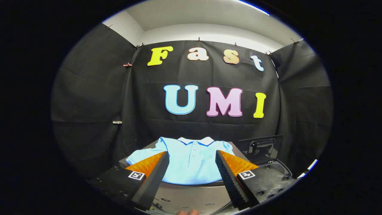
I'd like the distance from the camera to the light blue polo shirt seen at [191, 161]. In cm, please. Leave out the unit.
23.8

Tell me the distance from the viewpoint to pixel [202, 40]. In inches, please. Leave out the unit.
35.6

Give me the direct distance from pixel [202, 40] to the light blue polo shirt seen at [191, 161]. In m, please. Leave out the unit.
1.344

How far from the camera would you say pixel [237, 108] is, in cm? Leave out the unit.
91.5

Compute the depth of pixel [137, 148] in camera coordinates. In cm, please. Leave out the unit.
88.2

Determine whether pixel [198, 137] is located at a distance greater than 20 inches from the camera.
yes

